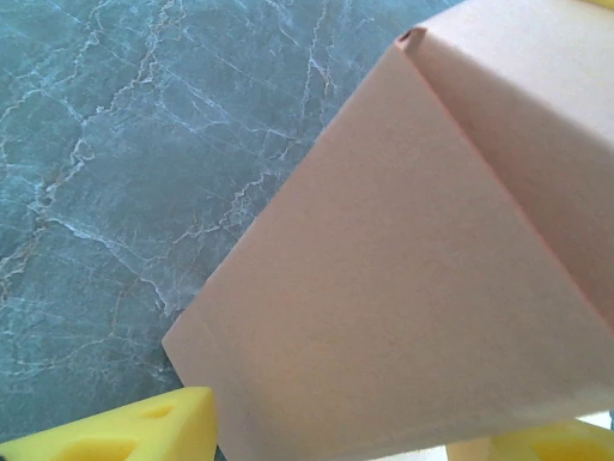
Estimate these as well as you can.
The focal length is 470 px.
### I'd like the distance from the camera to the paper box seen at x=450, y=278. Reply in plain English.
It's about 2.3 in away.

### What lateral offset do the fingertips have to make up to be aligned with the paper box? Reply in plain English.
Looks like 0.6 in right.

### In the wrist camera image, does the gripper need to move up or down to point straight at the paper box? Reply in plain English.
Direction: up.

